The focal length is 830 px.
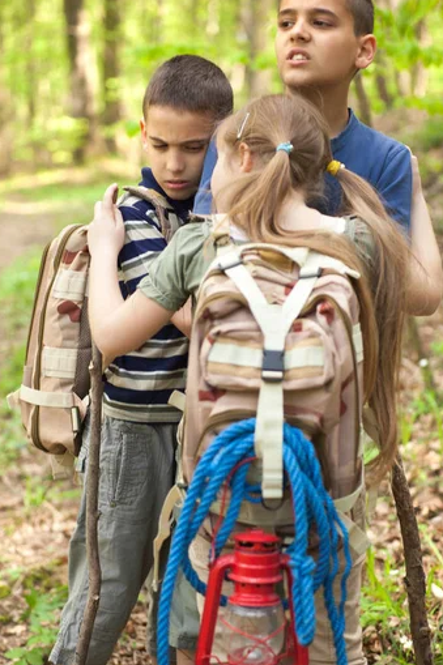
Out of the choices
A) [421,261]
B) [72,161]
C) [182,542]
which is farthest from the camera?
[72,161]

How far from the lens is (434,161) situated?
9545 mm

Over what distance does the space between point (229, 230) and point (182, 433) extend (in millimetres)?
562

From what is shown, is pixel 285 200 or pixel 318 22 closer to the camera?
pixel 285 200

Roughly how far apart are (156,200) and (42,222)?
555 inches

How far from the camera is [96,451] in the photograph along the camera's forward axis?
99.0 inches

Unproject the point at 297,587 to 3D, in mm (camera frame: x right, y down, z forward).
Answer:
(166, 558, 1812)

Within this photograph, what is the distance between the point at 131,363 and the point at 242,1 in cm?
1551

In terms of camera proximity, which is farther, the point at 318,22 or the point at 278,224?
the point at 318,22

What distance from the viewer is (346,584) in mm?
2192

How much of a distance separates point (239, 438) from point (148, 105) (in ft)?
4.30

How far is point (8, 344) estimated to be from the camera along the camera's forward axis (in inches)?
356

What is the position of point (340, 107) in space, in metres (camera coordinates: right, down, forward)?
(0.37, -0.70, 2.58)

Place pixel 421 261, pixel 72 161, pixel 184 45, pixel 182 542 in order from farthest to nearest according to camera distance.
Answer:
pixel 72 161 > pixel 184 45 > pixel 421 261 > pixel 182 542

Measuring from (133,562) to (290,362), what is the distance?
4.20ft

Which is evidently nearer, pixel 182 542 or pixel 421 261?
pixel 182 542

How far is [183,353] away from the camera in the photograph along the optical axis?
2680 mm

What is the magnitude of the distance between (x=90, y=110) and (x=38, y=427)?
811 inches

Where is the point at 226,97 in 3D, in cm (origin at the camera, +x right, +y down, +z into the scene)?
(2, -75, 268)

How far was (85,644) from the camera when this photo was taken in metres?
2.57

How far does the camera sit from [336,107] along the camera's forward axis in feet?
8.42

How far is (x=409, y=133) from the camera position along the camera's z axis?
35.5 ft

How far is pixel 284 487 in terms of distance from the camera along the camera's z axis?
1.90 m
